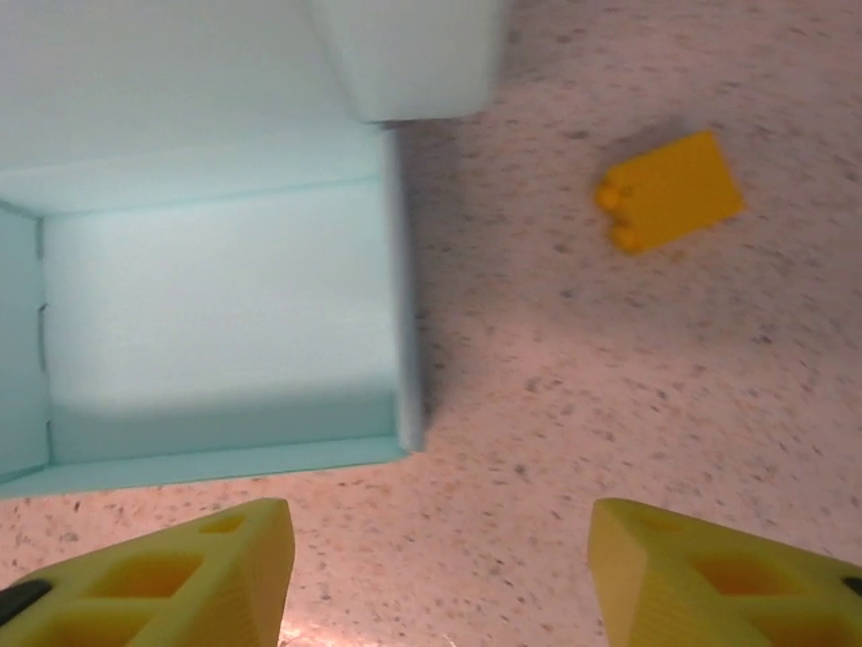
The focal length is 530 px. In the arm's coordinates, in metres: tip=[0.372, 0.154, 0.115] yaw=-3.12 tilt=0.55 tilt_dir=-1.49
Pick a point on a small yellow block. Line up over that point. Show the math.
Small yellow block: pixel (675, 189)
Spot straight below the gripper: (450, 446)
Error right in the image ≈ 0.080 m
Error up in the image ≈ 0.090 m
Image right, in the arm's axes = (cos(yaw), sin(yaw)) = (cos(-3.12), sin(-3.12)) = (-1.000, -0.022)
Image up, in the arm's axes = (-sin(yaw), cos(yaw)) = (0.022, -1.000)
Move = error right × image right + error up × image up = 0.080 × (-1.000, -0.022) + 0.090 × (0.022, -1.000) = (-0.078, -0.092) m
New position = tip + move = (0.372, 0.154) + (-0.078, -0.092) = (0.294, 0.062) m
Distance to move = √((-0.078)² + (-0.092)²) = 0.121 m
Lined up already (within 0.02 m)? 0.121 ≥ 0.02, so no
